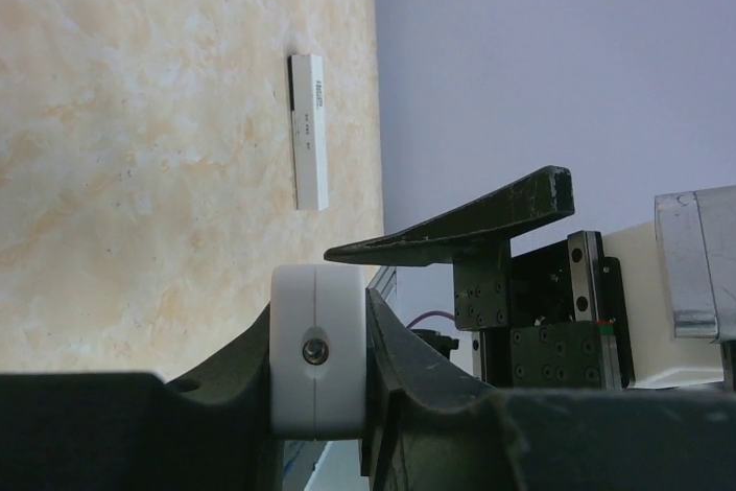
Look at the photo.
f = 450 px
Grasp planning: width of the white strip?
3.3 cm
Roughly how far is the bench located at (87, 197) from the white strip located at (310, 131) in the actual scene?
25.2 cm
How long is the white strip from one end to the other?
14.8 cm
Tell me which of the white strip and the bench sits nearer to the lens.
The bench
